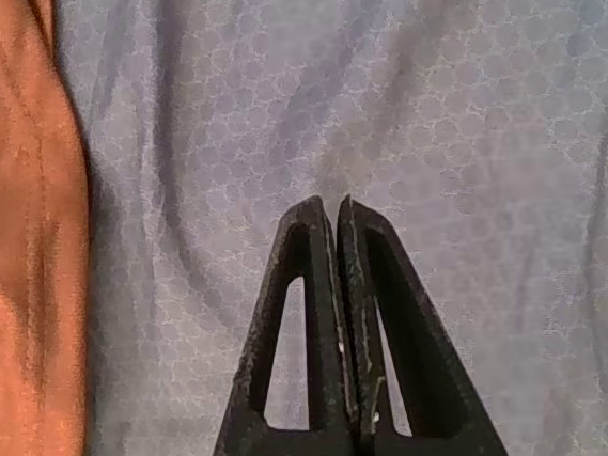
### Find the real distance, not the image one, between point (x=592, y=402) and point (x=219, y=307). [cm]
It's about 12 cm.

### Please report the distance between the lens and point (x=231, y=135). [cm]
Somewhere near 22 cm.

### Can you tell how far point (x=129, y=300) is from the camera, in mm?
Approximately 247 mm.

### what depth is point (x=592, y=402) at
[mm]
That's 195 mm.

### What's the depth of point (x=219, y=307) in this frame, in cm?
Depth: 23 cm.

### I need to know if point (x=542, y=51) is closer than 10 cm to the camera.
No

